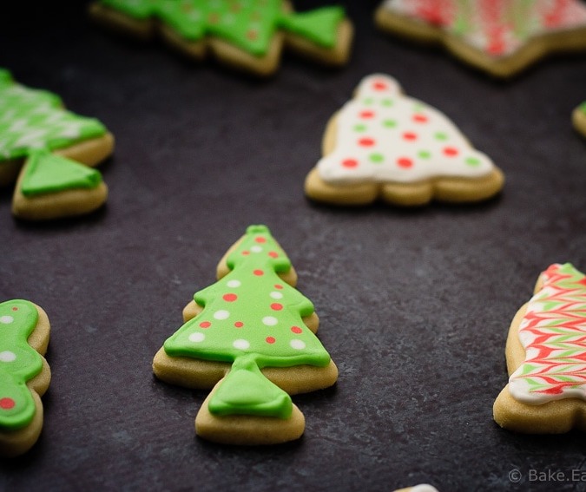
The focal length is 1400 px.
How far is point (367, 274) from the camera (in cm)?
53.8
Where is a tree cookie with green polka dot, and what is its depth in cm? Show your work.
Position in the image: (248, 347)
Edges: (243, 444), (257, 226)
Span in pixels = √((257 − 243)² + (444 − 226)²) = 218 px
Actual span ≈ 7.6 cm
Depth = focal length × actual span ÷ span in pixels = 1400 × 7.6 ÷ 218 = 48.8 cm
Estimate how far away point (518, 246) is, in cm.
55.8
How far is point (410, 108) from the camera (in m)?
0.609
